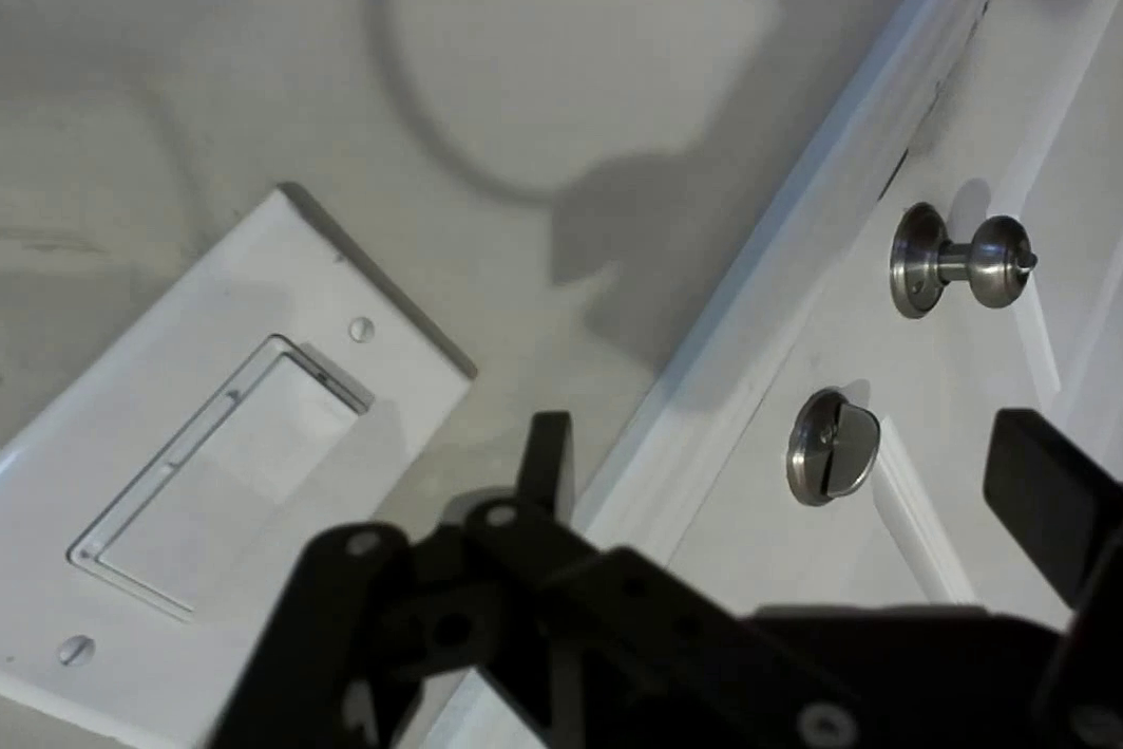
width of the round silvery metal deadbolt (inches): 1.8
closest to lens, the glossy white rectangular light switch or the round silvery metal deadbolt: glossy white rectangular light switch
